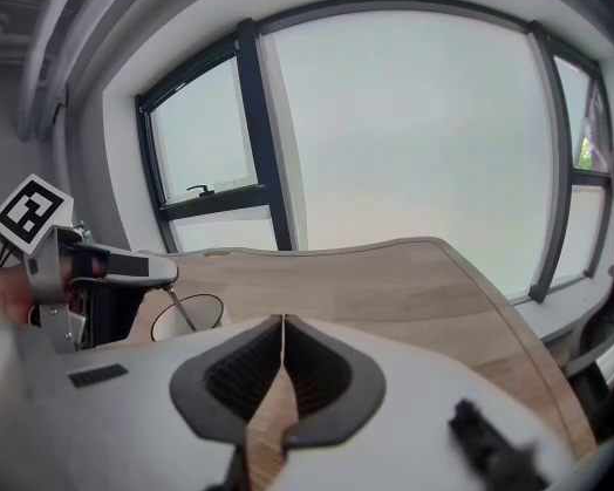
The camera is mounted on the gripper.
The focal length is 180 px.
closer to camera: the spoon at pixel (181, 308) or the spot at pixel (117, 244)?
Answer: The spoon at pixel (181, 308).
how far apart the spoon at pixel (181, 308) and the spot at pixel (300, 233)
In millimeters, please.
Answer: 763 mm.
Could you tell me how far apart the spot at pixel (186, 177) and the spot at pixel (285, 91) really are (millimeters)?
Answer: 785 mm.
